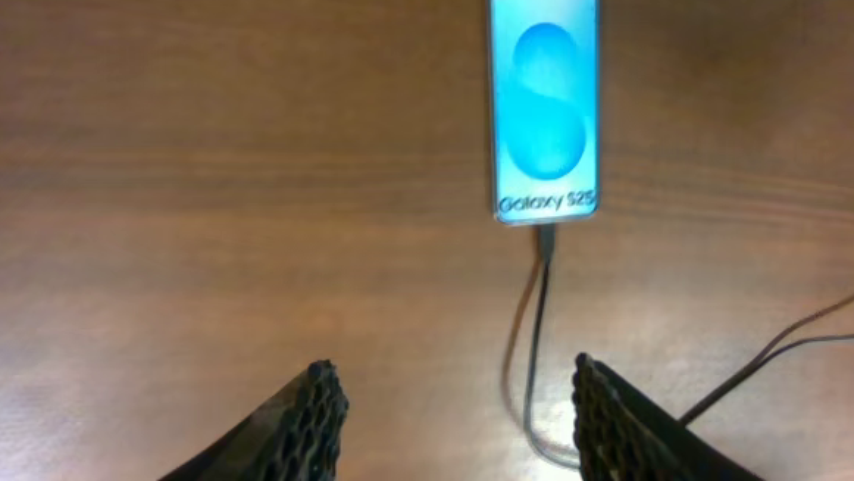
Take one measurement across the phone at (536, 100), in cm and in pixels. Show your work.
Real size ≈ 6.7 cm
Endpoints: (493, 100), (597, 100)
Size in the image = 597 − 493 = 104 px
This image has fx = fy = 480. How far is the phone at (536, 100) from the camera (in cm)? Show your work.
Distance = focal length × real size / size in the image = 480 × 6.7 / 104 = 30.9 cm
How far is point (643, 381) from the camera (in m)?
0.356
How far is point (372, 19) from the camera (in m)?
0.268
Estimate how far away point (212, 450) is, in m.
0.061
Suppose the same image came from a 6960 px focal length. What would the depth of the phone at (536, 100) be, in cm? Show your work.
Distance = focal length × real size / size in the image = 6960 × 6.7 / 104 = 448.4 cm
